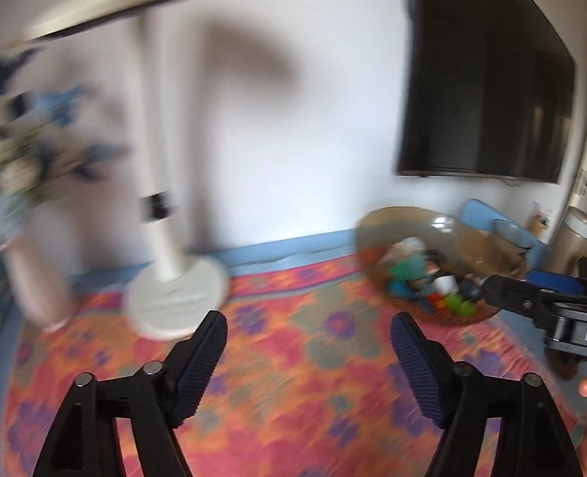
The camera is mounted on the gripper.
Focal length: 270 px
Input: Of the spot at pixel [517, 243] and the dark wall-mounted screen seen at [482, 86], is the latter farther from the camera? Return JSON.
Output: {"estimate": false}
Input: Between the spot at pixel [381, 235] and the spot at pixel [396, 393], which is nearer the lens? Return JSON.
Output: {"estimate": "spot at pixel [396, 393]"}
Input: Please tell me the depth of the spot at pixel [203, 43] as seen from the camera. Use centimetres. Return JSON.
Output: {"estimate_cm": 28.6}
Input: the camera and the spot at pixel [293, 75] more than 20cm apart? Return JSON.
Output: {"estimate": true}
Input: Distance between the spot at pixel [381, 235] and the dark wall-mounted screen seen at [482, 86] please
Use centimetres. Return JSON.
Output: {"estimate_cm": 35.4}
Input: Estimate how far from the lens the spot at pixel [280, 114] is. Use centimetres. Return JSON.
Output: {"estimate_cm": 38.1}
